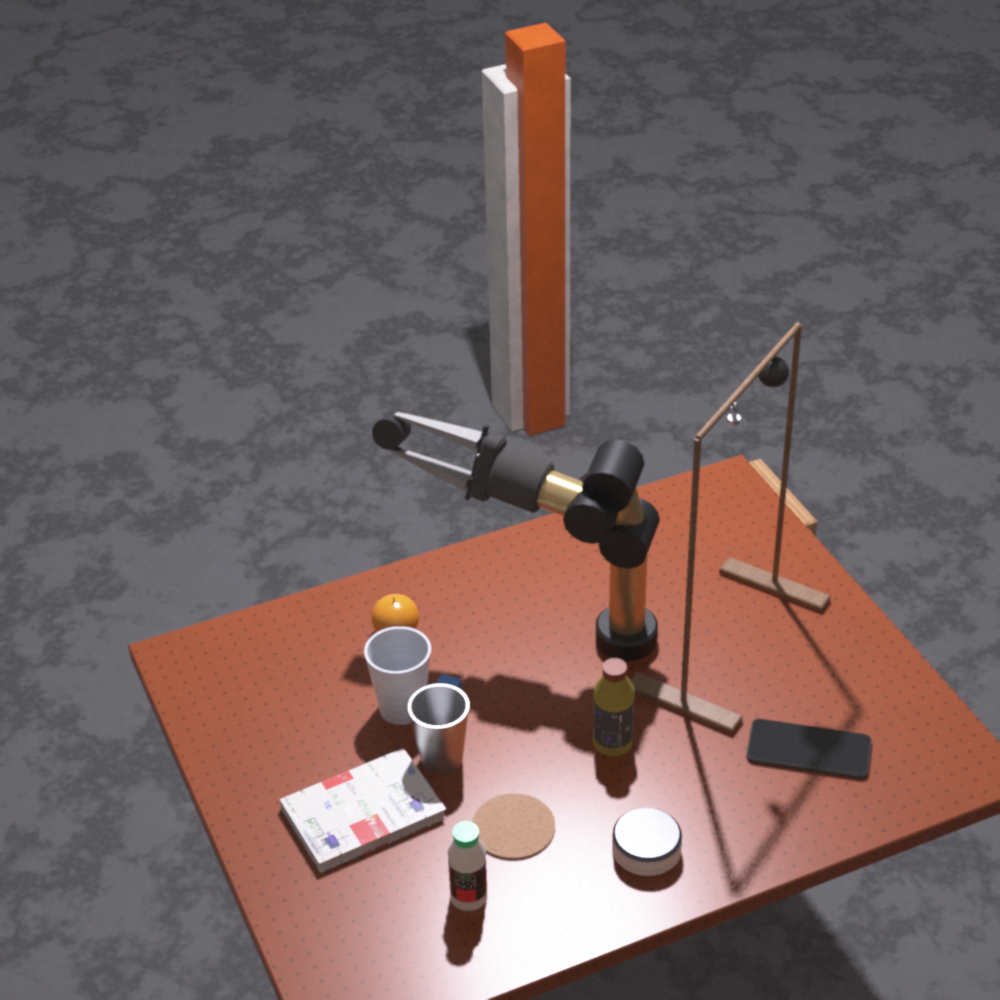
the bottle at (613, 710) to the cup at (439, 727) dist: 0.7 feet
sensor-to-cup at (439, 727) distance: 7.8 feet
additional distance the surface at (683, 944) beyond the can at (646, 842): 2.8 feet
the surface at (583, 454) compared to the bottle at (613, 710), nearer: the bottle at (613, 710)
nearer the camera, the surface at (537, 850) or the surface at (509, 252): the surface at (537, 850)
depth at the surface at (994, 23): 18.9 feet
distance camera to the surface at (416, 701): 8.0 feet
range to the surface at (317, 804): 7.9 feet
